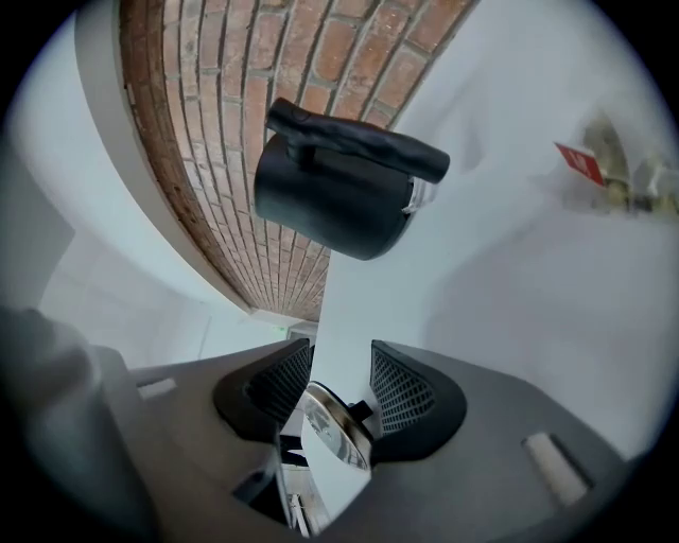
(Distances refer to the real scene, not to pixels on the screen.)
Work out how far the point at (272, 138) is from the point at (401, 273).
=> 17.3 cm
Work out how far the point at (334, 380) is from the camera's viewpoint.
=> 21.1 cm
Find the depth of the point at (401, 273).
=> 13.9 cm
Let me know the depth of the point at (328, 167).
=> 12.2 cm
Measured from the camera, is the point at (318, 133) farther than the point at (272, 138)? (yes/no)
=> no
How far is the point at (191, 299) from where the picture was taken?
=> 222.8 cm
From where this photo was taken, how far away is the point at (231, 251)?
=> 77.3 cm
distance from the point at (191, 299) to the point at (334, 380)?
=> 334.5 cm
